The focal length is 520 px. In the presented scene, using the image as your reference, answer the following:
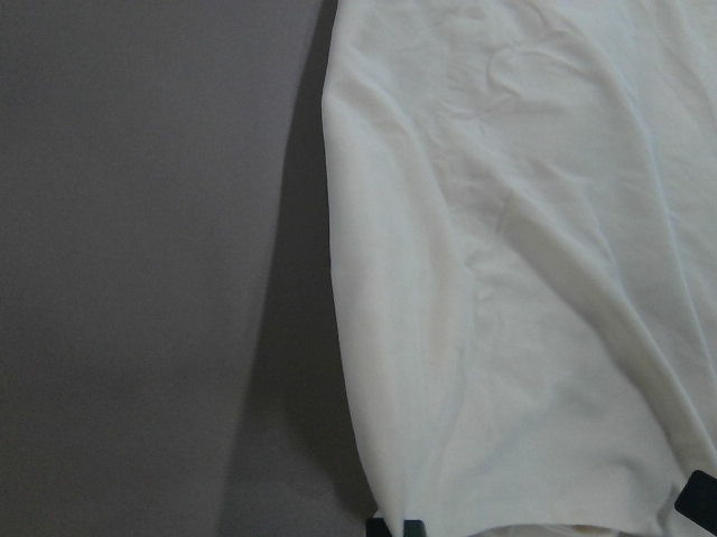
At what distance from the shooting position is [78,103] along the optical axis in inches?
7.96

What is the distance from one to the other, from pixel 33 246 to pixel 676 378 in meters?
0.289

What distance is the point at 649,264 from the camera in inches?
10.40

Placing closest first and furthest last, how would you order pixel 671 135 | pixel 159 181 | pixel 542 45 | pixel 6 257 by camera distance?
pixel 6 257
pixel 159 181
pixel 542 45
pixel 671 135

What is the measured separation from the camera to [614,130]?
0.871 ft

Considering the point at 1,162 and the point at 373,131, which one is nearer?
the point at 1,162

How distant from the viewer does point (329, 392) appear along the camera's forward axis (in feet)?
0.701

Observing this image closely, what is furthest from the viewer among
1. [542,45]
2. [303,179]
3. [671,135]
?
[671,135]

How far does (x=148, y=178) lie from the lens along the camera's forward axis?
0.675ft

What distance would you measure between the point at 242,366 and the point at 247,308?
0.075ft

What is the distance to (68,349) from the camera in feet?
0.610

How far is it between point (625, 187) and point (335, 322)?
0.164 m

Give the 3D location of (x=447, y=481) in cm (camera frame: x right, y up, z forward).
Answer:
(3.5, -8.3, 20.5)

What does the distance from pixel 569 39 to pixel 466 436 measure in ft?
0.680

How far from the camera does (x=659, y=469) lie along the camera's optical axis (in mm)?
247

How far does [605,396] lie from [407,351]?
0.380 ft

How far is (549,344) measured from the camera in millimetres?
236

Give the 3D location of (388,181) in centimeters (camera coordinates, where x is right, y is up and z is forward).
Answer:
(1.2, 3.8, 21.9)

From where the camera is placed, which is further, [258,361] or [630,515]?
[630,515]

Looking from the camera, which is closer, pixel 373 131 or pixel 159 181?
pixel 159 181

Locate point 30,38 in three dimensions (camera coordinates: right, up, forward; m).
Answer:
(-0.127, 0.091, 0.201)

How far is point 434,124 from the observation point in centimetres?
24.3

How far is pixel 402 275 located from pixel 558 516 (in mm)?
125
